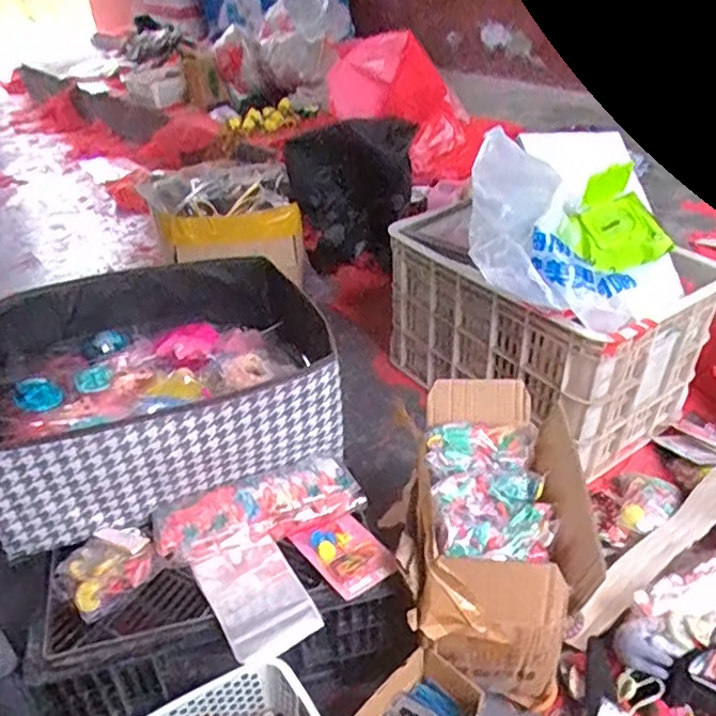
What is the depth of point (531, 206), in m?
0.863
